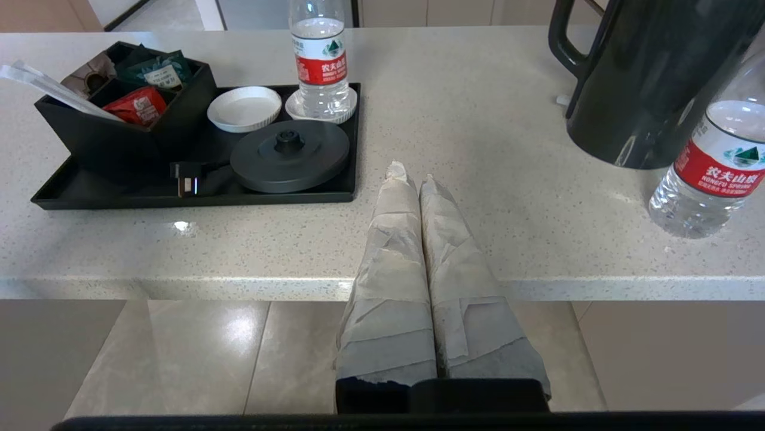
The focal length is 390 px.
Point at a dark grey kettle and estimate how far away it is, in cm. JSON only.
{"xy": [645, 77], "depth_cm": 37.4}
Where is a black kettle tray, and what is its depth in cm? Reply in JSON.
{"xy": [71, 190], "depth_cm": 40.9}
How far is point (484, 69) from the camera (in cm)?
59.4
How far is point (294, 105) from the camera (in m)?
0.503
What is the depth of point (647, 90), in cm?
37.9
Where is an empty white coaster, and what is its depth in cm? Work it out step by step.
Pixel: (243, 108)
Opposite edges: (206, 113), (281, 106)
Size in pixels = sqrt((281 - 206)**2 + (113 - 106)**2) = 75 px
Real size ~ 9.6 cm
Depth = focal length * real size / size in pixels = 390 * 9.6 / 75 = 49.9 cm
